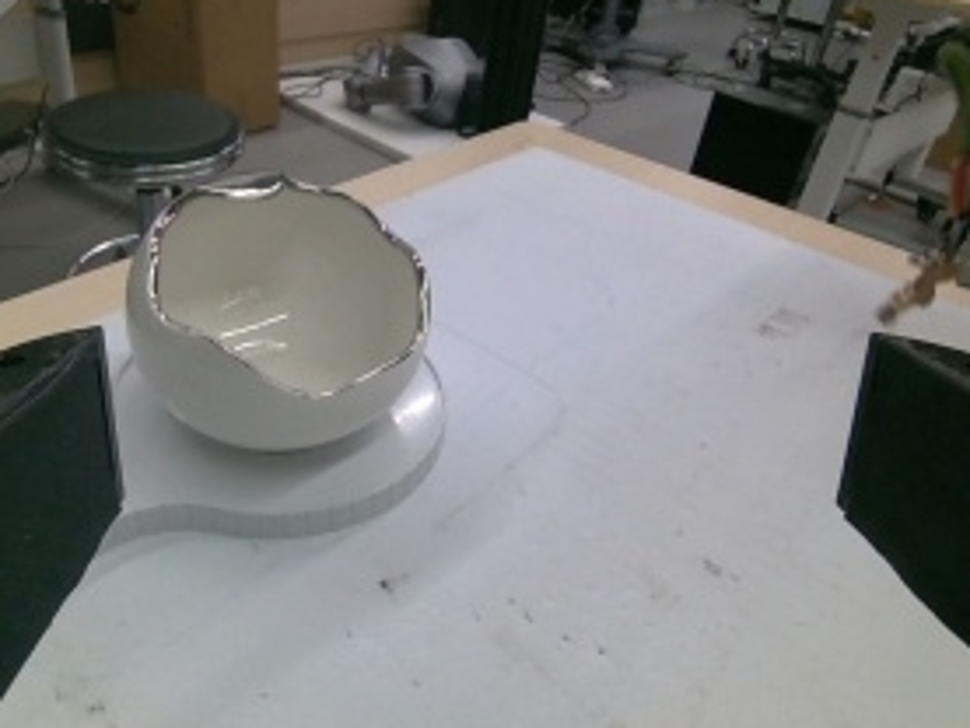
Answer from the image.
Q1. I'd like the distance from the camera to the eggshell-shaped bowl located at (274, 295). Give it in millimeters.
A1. I'd estimate 380 mm.

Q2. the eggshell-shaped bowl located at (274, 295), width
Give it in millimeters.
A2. 128 mm, roughly.

